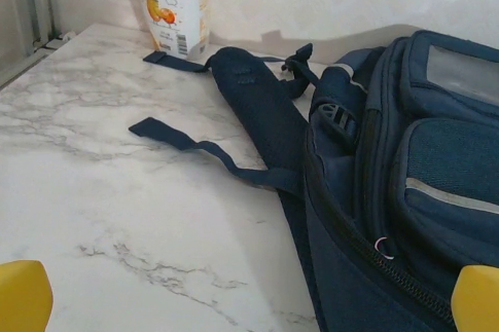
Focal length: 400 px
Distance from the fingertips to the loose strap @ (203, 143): 22.3 centimeters.
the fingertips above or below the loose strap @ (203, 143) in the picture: Below.
